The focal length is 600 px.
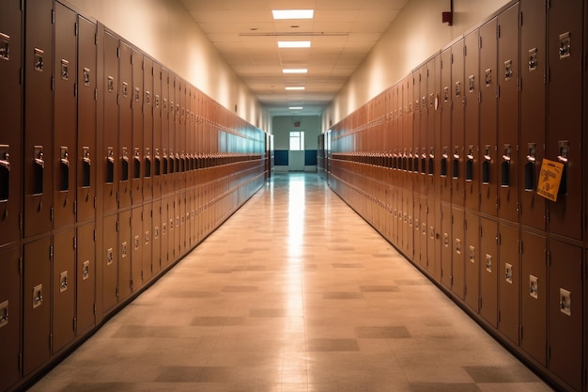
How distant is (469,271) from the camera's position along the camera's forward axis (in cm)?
496

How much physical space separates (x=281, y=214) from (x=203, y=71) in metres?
4.00

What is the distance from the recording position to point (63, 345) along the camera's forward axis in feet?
12.6

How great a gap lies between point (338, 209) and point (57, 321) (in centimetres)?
1151

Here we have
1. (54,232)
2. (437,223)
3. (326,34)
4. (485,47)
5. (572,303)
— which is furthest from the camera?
(326,34)

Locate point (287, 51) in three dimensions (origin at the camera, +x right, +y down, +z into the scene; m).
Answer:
(-0.13, -3.07, 12.80)

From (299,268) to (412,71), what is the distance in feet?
8.91

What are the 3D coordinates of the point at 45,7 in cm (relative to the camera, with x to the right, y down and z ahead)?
(-142, -108, 346)

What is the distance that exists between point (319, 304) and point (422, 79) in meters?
2.82

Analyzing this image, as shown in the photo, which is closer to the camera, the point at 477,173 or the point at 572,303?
the point at 572,303

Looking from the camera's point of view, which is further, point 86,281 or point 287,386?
point 86,281

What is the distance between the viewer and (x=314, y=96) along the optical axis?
22.9 m

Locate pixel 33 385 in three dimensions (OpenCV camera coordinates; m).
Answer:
(-1.48, 1.08, 3.42)

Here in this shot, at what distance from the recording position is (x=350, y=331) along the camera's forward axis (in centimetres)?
460

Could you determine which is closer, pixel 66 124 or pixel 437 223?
pixel 66 124

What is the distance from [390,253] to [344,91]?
11576 millimetres

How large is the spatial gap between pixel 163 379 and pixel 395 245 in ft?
18.2

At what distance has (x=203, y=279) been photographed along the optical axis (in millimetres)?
6609

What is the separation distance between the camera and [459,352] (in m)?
4.07

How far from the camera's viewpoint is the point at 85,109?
4.20m

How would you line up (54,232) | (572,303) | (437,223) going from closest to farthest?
1. (572,303)
2. (54,232)
3. (437,223)

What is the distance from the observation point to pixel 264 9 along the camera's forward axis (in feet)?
29.9

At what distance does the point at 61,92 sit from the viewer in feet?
12.3
